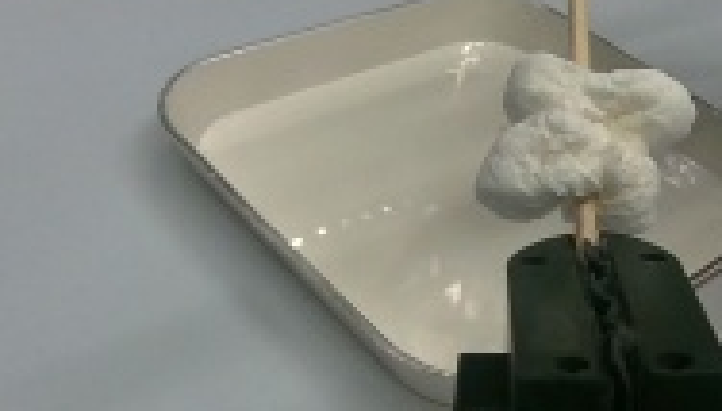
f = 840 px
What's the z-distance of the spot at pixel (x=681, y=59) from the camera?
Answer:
32.7cm
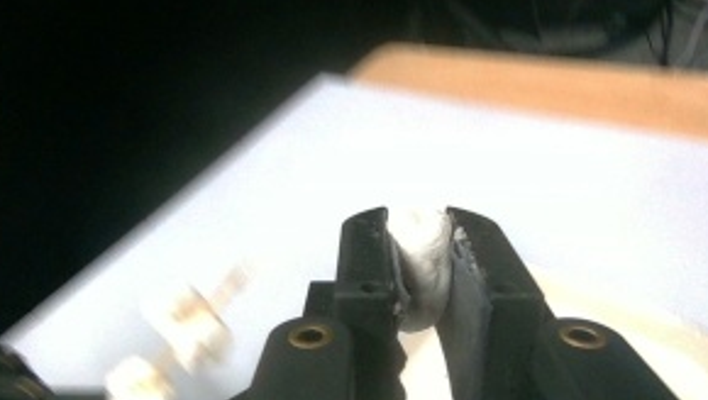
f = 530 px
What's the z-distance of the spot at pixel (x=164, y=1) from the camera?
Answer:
103.0cm
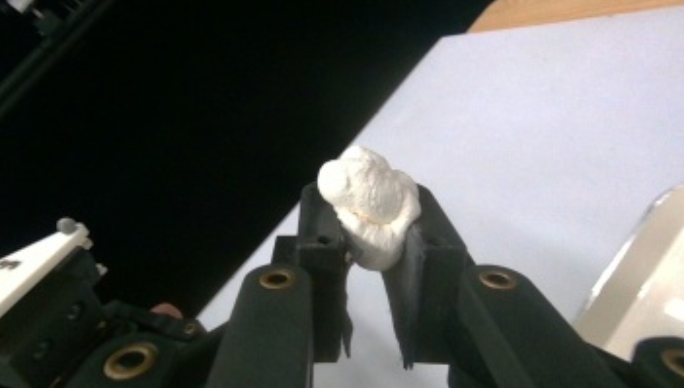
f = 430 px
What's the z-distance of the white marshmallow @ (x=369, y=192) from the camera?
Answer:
9.1cm
